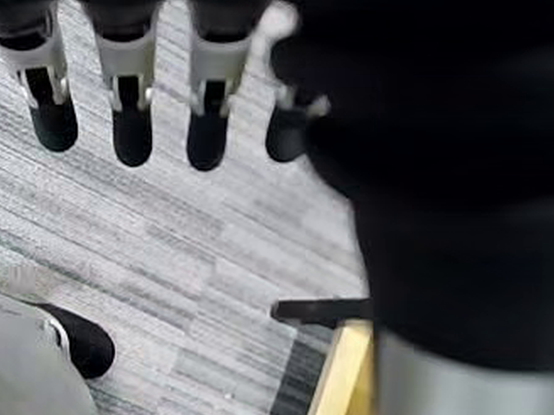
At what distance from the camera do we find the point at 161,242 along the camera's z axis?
1.924 feet

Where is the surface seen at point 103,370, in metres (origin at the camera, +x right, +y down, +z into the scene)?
(-0.181, 0.172, 0.527)

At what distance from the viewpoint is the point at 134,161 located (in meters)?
0.223

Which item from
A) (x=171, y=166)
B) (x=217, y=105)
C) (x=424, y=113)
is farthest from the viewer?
(x=171, y=166)

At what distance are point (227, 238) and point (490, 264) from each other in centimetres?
57.9

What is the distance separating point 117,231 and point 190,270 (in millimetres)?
94

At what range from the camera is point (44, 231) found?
1.741 feet

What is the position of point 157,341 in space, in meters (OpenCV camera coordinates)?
(-0.131, 0.149, 0.564)

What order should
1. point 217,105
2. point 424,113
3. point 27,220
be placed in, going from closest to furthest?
point 424,113 < point 217,105 < point 27,220

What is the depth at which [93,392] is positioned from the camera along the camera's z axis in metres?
0.524

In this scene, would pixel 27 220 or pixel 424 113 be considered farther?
pixel 27 220

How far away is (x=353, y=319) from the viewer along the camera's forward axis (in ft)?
1.712

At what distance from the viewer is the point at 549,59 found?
0.040 metres

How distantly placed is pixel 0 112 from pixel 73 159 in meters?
0.087

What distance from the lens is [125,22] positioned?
0.134m

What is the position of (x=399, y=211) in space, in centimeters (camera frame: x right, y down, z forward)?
(1.1, 0.1, 4.9)

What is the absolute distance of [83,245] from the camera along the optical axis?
0.547 metres

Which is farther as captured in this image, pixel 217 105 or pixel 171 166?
pixel 171 166

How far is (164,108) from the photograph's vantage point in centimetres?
61.6

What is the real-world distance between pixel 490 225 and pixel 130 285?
21.64 inches

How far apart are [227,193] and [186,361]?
0.669 ft

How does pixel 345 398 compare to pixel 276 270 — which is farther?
pixel 276 270

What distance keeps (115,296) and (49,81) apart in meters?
0.425
